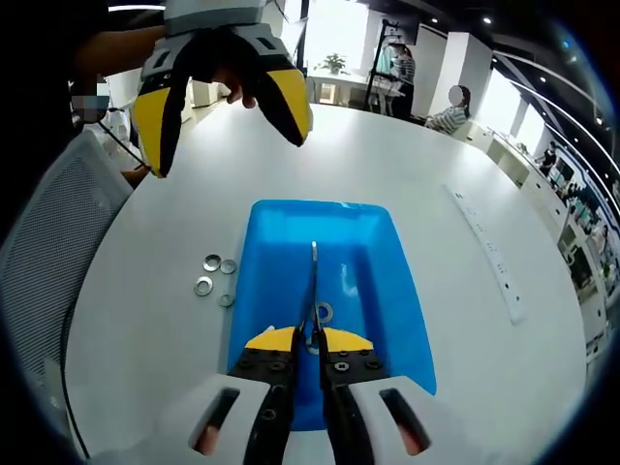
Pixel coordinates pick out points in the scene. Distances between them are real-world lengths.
dist the point at (230, 279) to the point at (320, 233): 0.097 m
the point at (392, 341) range from camera: 0.136 m
closer to viewer the point at (175, 289) vs the point at (204, 98): The point at (175, 289)
estimated 3D distance, the point at (204, 98) to the point at (428, 101): 4.389 m
distance camera to the point at (428, 101): 2.929 m
the point at (466, 267) distance to camera: 0.212 m
depth at the point at (320, 233): 0.199 m
true distance the point at (175, 289) to the point at (466, 267): 0.339 m
